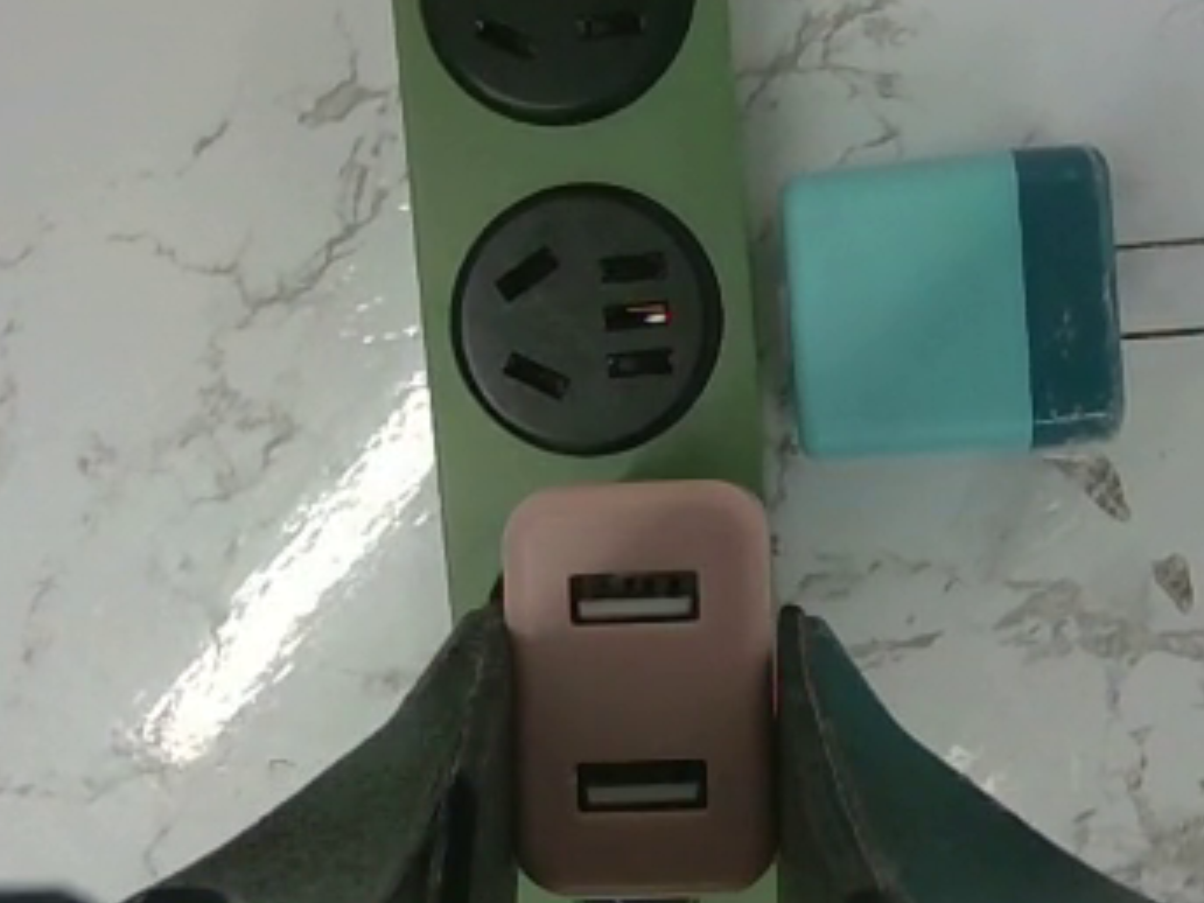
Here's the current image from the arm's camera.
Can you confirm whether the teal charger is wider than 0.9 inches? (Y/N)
Y.

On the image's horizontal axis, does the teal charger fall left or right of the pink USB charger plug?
Right.

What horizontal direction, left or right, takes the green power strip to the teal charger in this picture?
Right.

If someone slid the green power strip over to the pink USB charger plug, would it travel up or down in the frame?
Down.

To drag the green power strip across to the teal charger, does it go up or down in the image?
Down.

